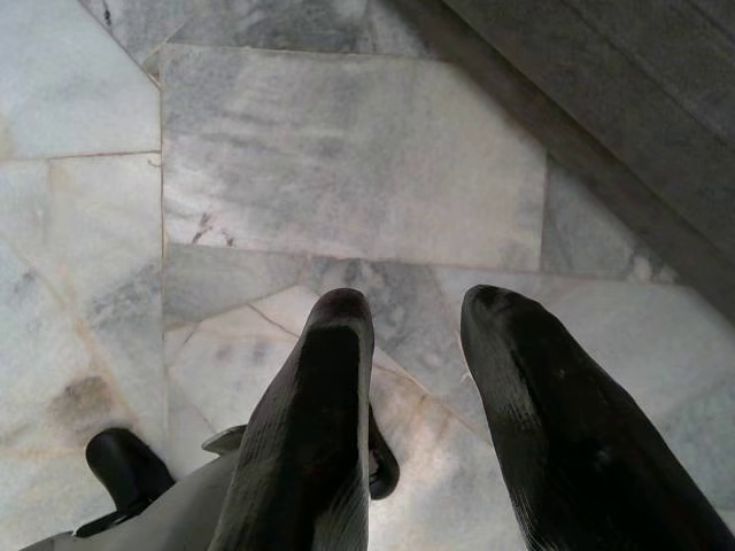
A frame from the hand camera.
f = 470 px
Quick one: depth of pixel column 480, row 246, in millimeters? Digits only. 659
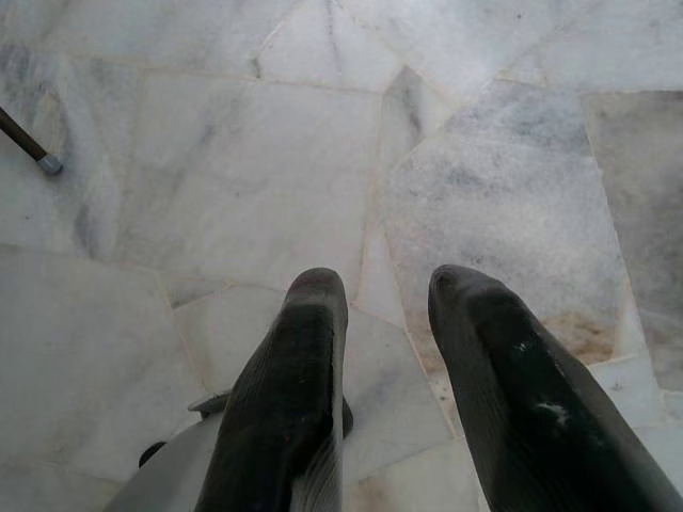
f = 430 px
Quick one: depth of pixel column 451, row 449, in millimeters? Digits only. 636
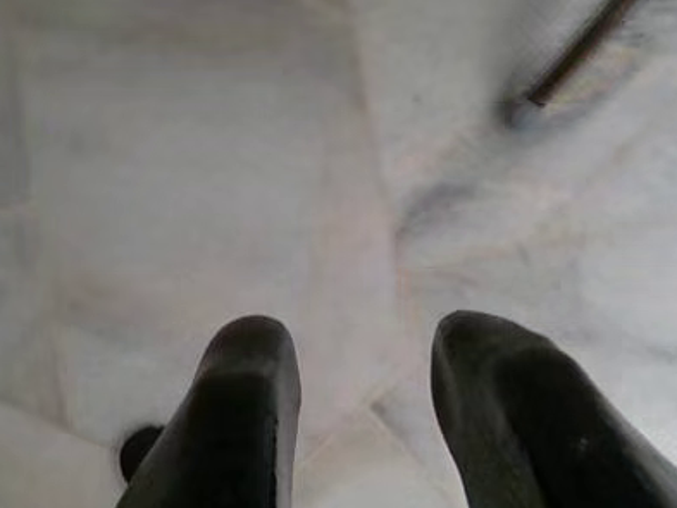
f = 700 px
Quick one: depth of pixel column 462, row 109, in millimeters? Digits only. 679
